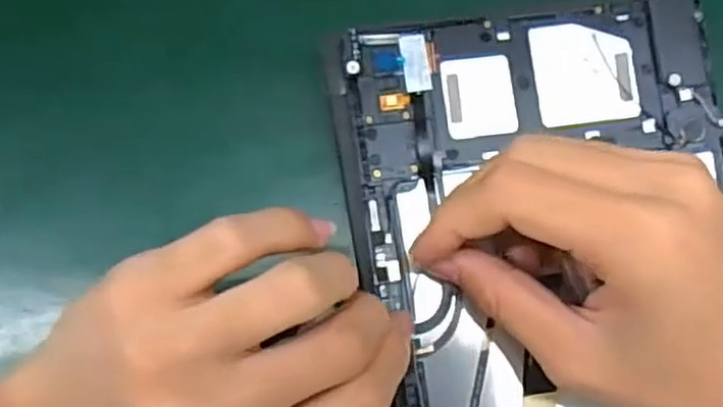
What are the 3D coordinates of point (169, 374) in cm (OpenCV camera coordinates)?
(-5.2, 4.7, 19.7)

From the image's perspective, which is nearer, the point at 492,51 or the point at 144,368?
the point at 144,368

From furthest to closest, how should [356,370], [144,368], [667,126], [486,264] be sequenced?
[667,126] → [486,264] → [356,370] → [144,368]

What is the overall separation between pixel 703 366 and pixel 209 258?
154 millimetres

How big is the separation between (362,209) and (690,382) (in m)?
0.138

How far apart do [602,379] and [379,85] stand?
0.142 metres

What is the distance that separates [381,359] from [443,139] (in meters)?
0.097

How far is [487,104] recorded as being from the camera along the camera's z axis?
0.288 m

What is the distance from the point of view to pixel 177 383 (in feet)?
0.647

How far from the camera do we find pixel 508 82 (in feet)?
0.950

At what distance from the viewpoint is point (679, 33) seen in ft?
0.938

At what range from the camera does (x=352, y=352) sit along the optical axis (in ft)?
0.718

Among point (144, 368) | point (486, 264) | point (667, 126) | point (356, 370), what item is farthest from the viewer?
point (667, 126)

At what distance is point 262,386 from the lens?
20.4 cm

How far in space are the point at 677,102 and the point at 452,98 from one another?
0.093 meters

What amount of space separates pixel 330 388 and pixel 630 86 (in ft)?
0.575

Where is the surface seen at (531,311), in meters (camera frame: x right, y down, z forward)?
(0.059, 0.037, 0.237)

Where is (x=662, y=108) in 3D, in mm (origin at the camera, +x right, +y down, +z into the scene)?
(124, -39, 283)

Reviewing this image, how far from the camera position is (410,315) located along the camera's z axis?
0.269 meters

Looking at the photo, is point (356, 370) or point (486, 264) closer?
point (356, 370)

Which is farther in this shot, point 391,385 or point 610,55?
point 610,55

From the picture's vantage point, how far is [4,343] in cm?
30.1

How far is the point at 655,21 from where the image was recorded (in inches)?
11.33
